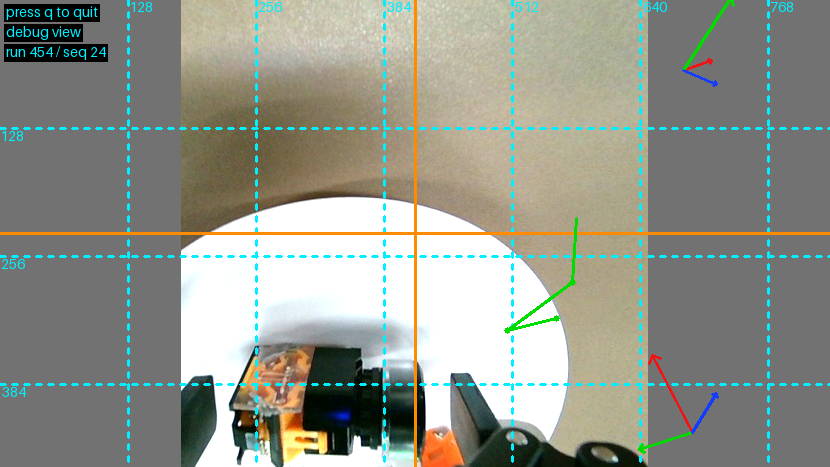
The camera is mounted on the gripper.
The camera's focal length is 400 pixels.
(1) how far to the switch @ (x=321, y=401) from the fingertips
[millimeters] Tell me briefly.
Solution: About 26 mm straight-line.
